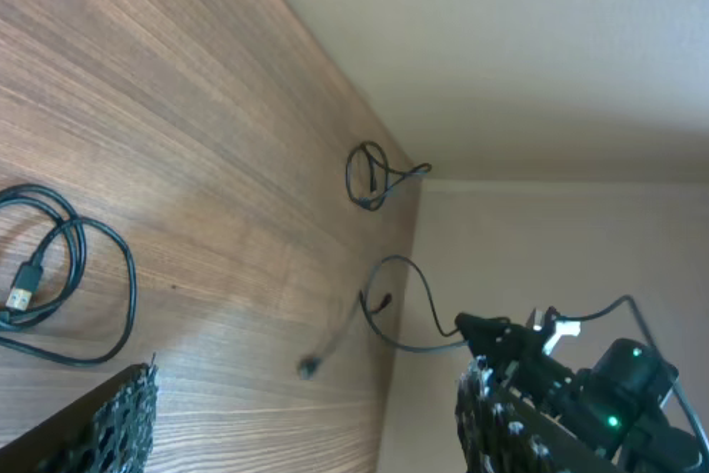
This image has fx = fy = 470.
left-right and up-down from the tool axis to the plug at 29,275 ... Left 20 centimetres, then down 10 centimetres.
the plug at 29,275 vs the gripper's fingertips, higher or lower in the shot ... Higher.
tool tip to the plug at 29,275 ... 30 centimetres.
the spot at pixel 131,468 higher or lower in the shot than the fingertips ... Lower.
